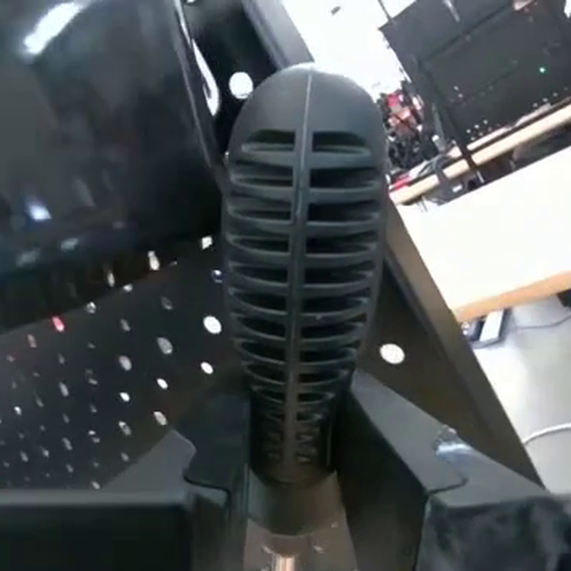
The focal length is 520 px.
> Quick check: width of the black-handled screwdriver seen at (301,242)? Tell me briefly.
To grasp the black-handled screwdriver seen at (301,242), the gripper must open about 0.9 in.
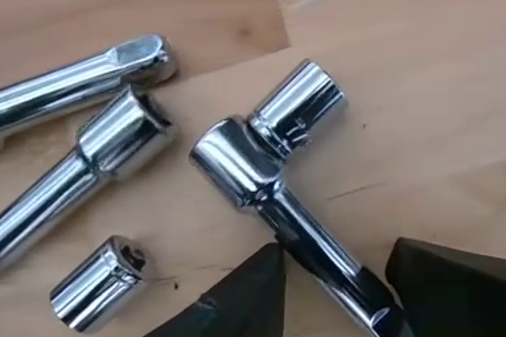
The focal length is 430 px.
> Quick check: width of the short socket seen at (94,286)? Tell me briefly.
To grasp the short socket seen at (94,286), the gripper must open about 0.5 in.
